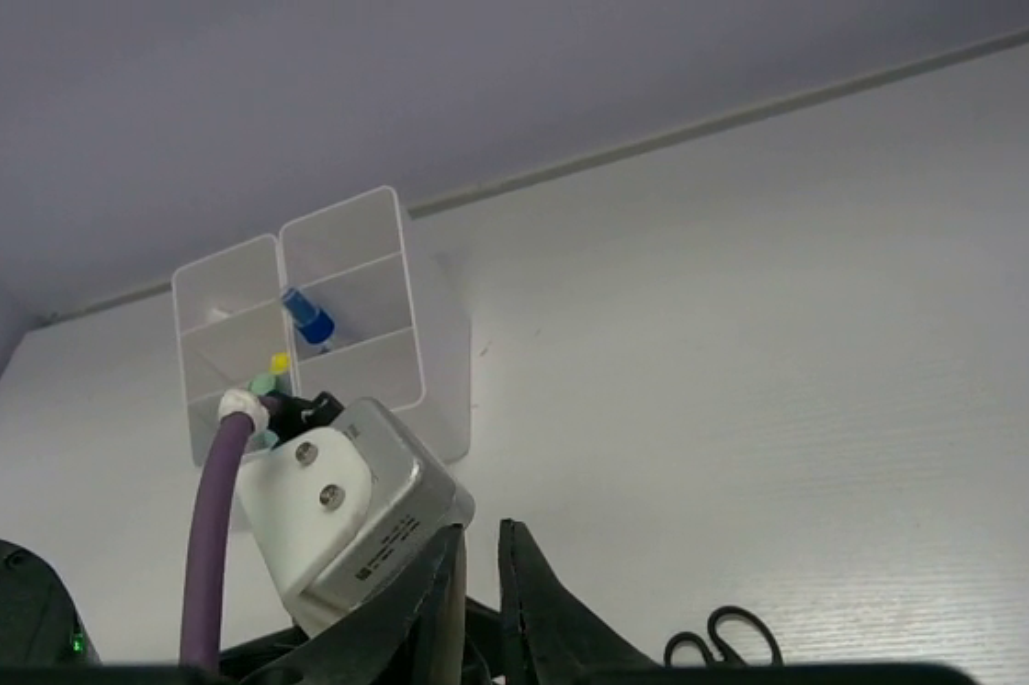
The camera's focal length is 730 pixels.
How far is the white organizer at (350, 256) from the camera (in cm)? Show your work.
Actual size ≈ 22.3 cm
Edge pixels: (177, 329), (470, 322)
Size in pixels = √((470 − 177)² + (329 − 322)²) = 293 px
Distance = focal length × actual size / size in pixels = 730 × 22.3 / 293 = 55.6 cm
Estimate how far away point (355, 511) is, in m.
0.164
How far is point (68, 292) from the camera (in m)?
0.884
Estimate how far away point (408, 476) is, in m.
0.166
